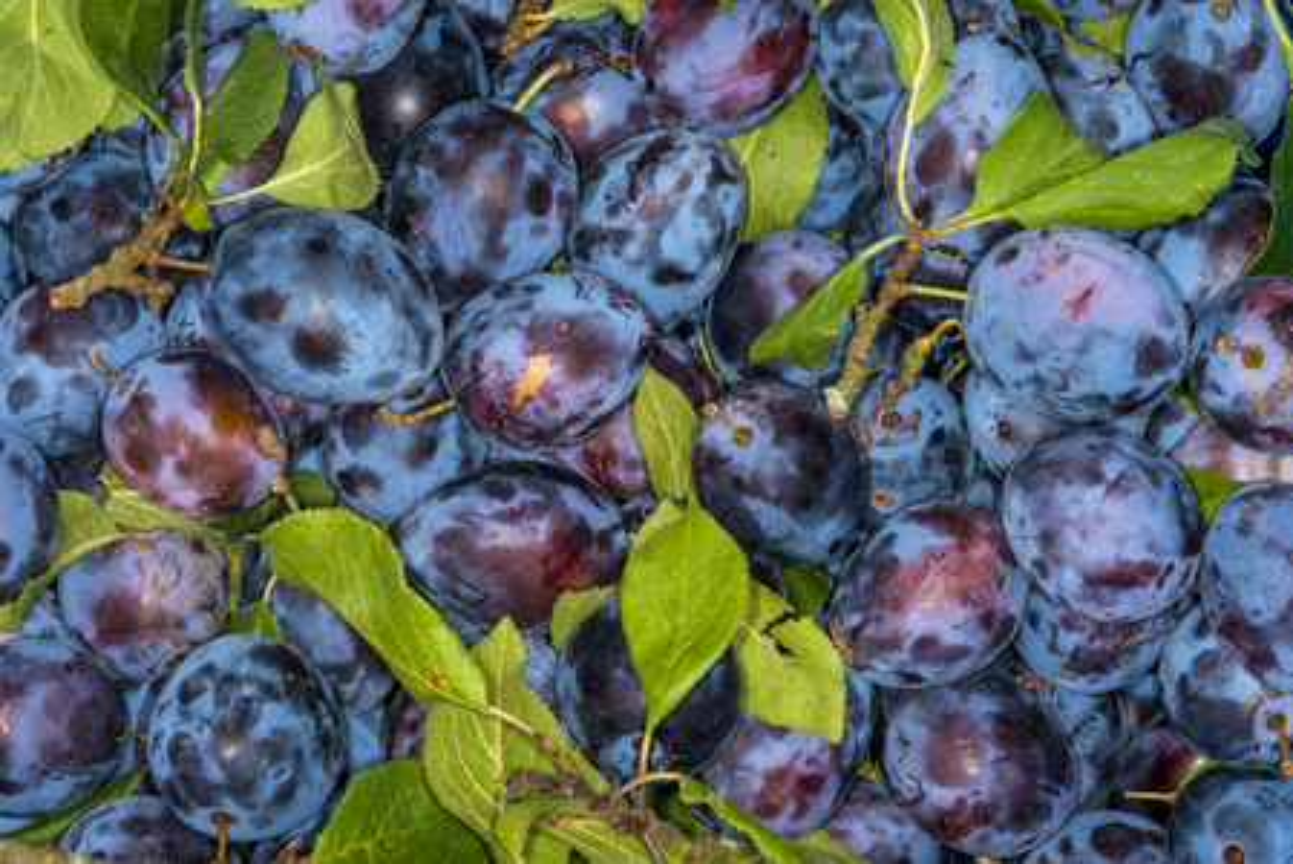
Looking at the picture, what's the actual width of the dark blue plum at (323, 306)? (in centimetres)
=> Approx. 3.3 centimetres.
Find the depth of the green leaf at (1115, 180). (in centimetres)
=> Approx. 33.8 centimetres.
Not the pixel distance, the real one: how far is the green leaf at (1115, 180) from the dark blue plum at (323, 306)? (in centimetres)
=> Approx. 14.3 centimetres.
